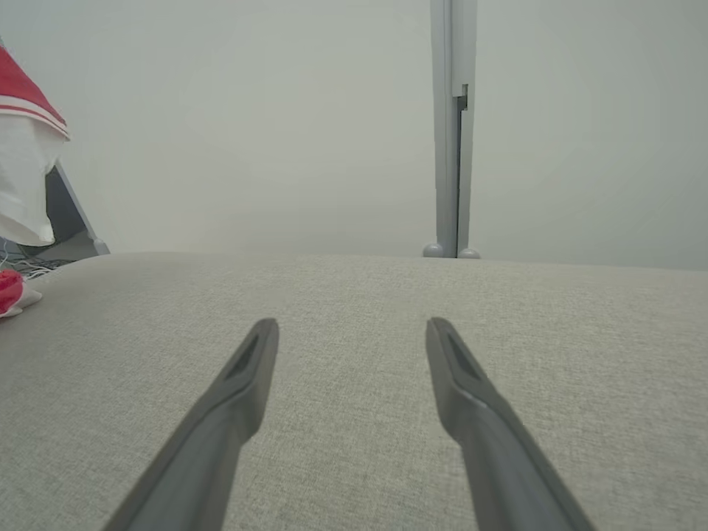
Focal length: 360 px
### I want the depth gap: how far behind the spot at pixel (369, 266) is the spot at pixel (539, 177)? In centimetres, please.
20.4cm

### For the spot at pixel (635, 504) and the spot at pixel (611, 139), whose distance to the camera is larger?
the spot at pixel (611, 139)

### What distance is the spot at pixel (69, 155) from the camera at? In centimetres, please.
94.5cm

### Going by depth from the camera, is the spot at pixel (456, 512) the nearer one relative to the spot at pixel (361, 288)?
yes

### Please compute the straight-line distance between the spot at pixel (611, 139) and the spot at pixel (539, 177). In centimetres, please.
10.1cm

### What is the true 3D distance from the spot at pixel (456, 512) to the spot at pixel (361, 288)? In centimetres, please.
20.5cm

